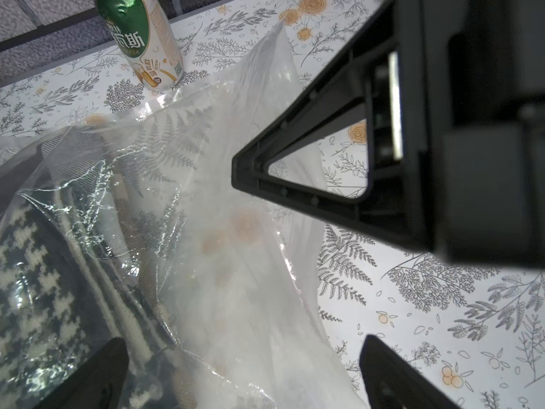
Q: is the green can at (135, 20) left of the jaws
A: Yes.
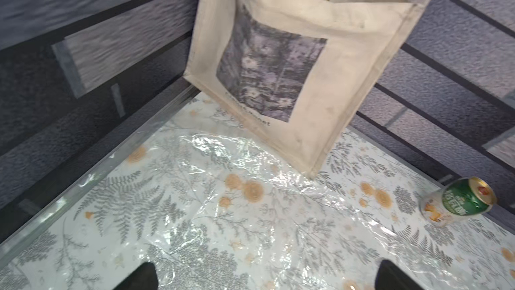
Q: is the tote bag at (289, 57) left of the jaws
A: No.
